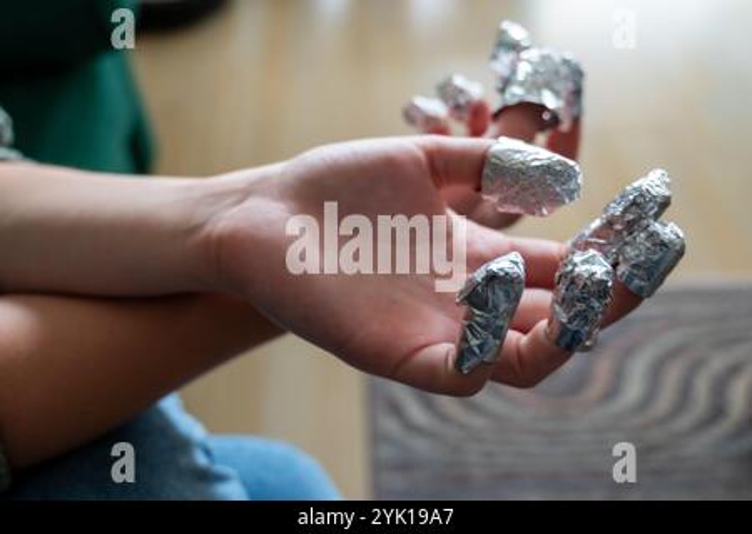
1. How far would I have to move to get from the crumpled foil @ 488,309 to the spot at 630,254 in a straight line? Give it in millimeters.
Roughly 58 mm.
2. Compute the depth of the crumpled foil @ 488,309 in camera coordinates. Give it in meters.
About 0.469 m.
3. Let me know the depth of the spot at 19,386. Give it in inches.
21.2 in or so.
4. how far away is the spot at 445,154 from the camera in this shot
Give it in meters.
Close to 0.525 m.
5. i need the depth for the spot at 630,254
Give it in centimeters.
It's 48.4 cm away.
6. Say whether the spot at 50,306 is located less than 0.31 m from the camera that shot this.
nope
